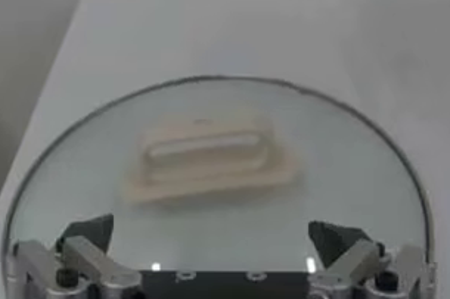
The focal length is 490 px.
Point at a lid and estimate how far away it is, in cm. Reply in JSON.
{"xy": [267, 161], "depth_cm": 31.1}
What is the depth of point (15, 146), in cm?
78.3
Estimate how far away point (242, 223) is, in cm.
31.6
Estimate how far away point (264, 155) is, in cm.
31.1
